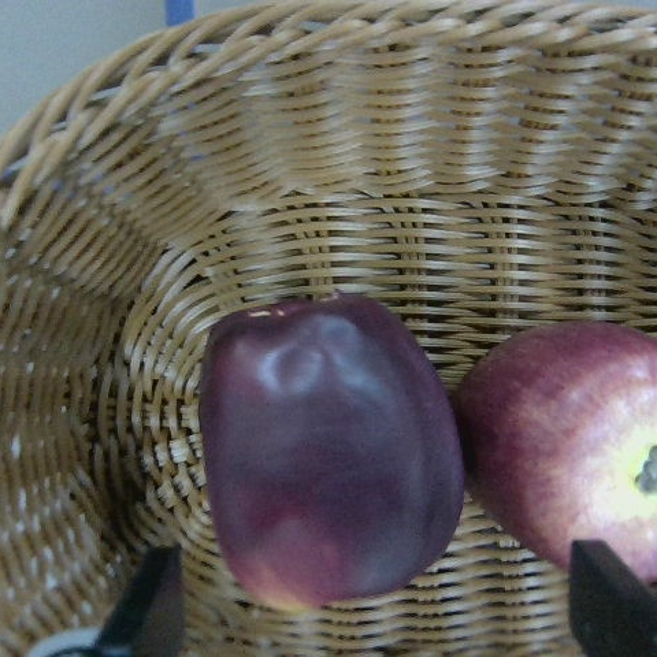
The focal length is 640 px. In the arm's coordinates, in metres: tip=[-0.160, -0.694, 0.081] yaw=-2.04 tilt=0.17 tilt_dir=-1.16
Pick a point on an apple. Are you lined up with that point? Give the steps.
Apple: pixel (600, 434)
Going straight down, the gripper lands at: (371, 557)
Offset right in the image ≈ 0.059 m
Offset up in the image ≈ 0.030 m
Image right, in the arm's axes = (cos(yaw), sin(yaw)) = (cos(-2.04), sin(-2.04)) = (-0.452, -0.892)
Image up, in the arm's axes = (-sin(yaw), cos(yaw)) = (0.892, -0.452)
Move = offset right · image right + offset up · image up = 0.059 · (-0.452, -0.892) + 0.030 · (0.892, -0.452) = (0.000, -0.066) m
New position = tip + move = (-0.160, -0.694) + (0.000, -0.066) = (-0.160, -0.760) m
Length of the move = √(0.000² + (-0.066)²) = 0.066 m
Lined up (within 0.02 m)? 0.066 ≥ 0.02, so no
